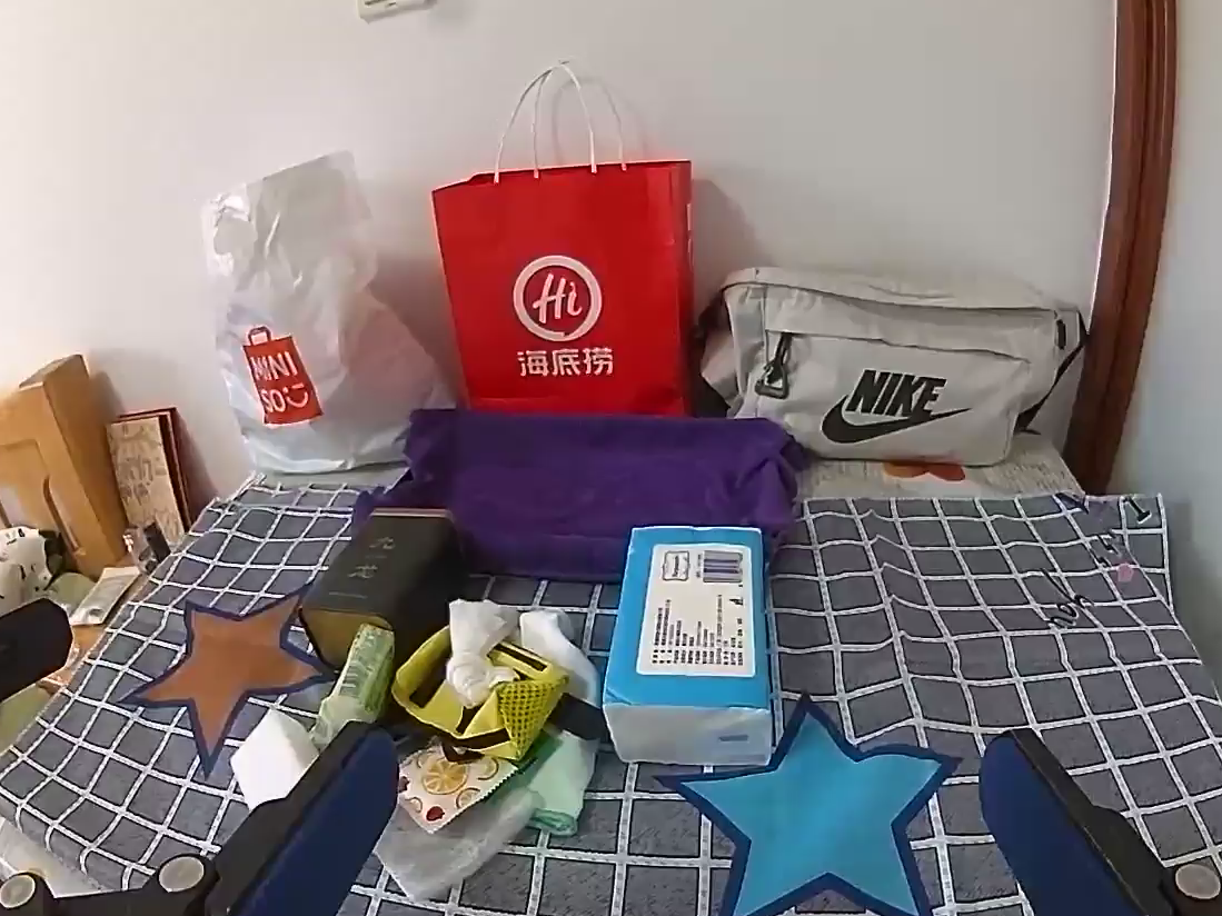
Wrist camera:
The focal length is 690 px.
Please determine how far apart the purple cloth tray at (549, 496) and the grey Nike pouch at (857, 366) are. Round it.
31 centimeters.
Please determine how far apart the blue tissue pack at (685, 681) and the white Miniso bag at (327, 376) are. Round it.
46 centimeters.
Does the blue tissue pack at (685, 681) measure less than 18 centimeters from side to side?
Yes.
